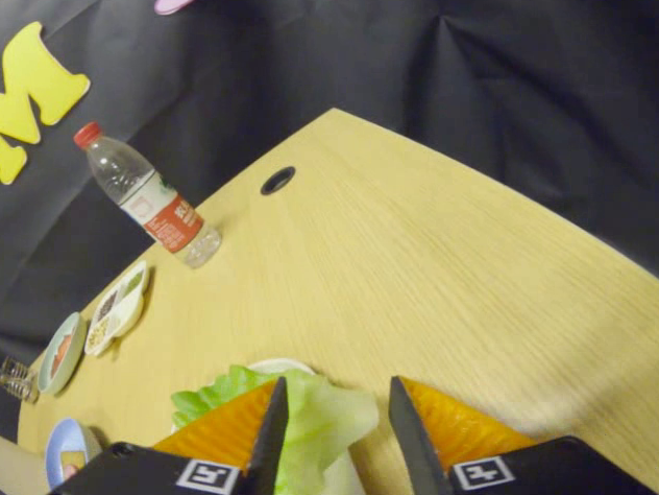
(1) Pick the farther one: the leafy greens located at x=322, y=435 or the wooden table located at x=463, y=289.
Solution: The wooden table.
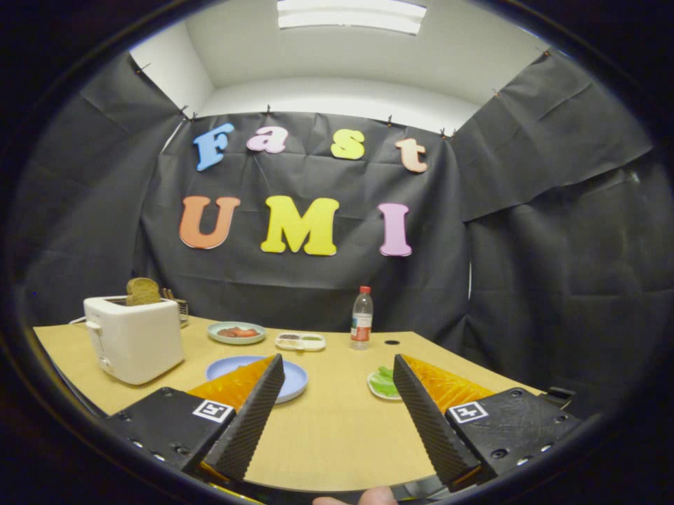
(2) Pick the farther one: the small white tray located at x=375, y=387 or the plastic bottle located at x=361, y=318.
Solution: The plastic bottle.
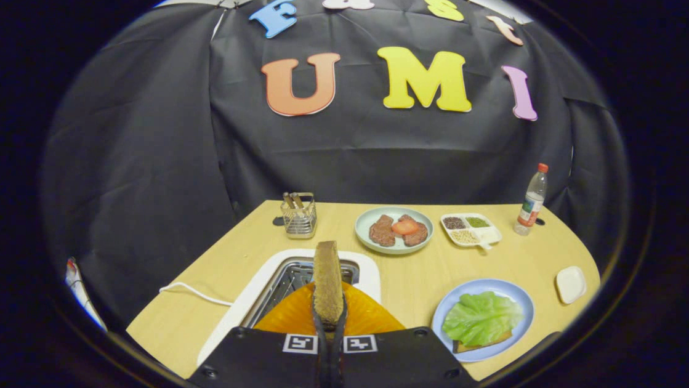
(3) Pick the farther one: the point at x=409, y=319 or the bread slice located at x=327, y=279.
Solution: The point at x=409, y=319.
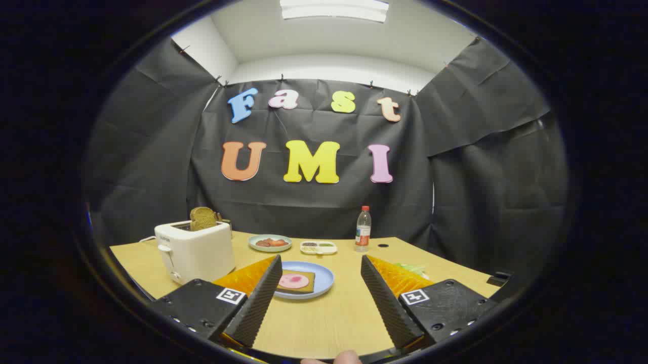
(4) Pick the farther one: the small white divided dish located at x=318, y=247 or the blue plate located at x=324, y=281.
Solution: The small white divided dish.
